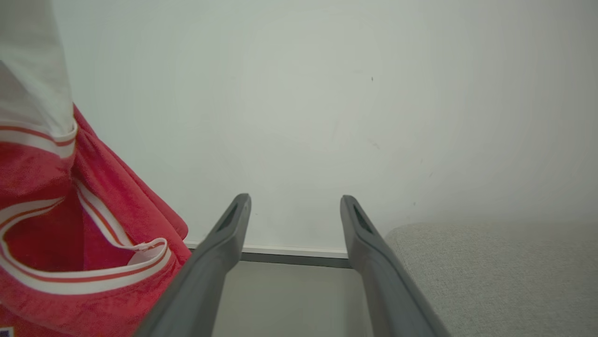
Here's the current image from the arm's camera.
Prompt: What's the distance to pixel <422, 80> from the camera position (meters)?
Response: Maybe 0.537 meters.

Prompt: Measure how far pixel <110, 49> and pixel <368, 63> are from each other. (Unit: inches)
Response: Just about 27.2 inches.

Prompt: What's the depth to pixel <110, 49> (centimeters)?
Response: I'd estimate 59.8 centimeters.

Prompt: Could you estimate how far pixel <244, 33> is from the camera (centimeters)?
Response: Somewhere near 54.6 centimeters.

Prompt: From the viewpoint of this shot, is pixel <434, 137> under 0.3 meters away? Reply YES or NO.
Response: NO

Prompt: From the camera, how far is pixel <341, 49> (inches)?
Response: It's 21.0 inches away.

